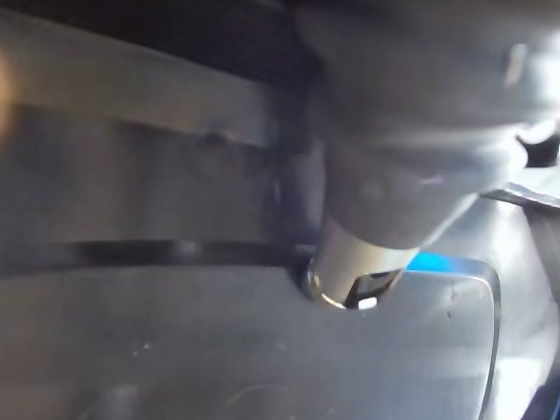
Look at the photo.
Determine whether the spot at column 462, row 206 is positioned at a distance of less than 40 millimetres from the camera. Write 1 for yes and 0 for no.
0
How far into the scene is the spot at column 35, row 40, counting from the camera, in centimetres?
Around 8.2 centimetres.
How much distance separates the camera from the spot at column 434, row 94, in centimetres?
Roughly 6.4 centimetres.
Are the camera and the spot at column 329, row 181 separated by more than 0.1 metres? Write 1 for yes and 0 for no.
0
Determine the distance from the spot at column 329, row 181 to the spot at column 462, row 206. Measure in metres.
Straight line: 0.033 metres.
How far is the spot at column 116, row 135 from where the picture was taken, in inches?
Maybe 3.7 inches.
